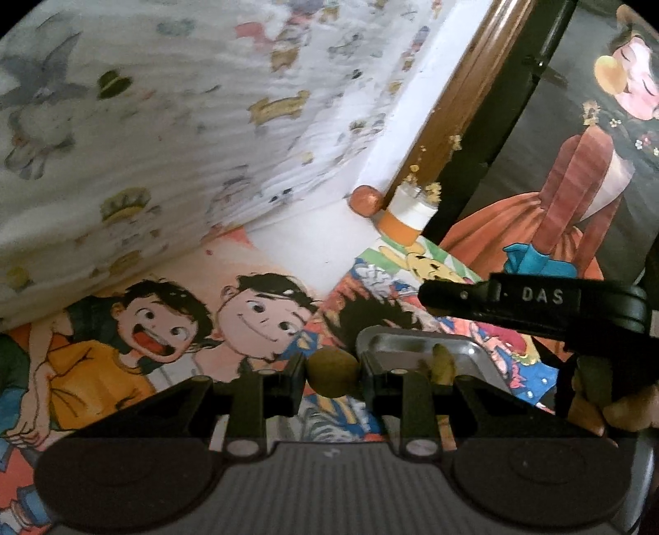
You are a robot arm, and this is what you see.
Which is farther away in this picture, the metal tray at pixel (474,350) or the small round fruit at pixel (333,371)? the metal tray
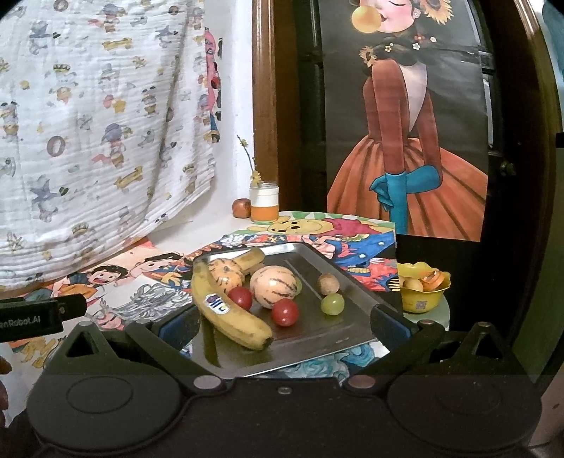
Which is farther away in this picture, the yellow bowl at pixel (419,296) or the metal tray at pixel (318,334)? the yellow bowl
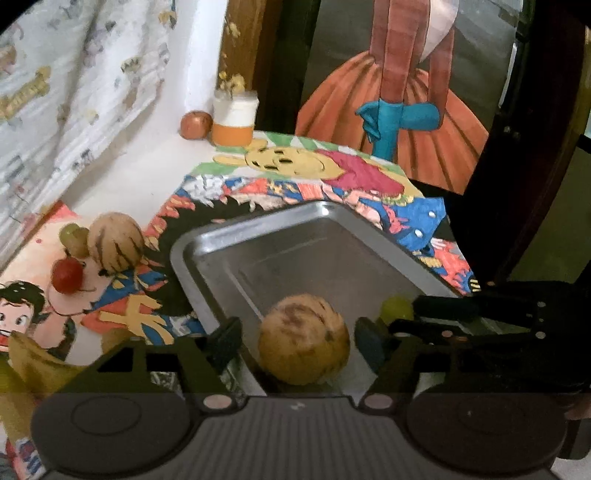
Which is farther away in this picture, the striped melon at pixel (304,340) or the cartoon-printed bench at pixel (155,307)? the cartoon-printed bench
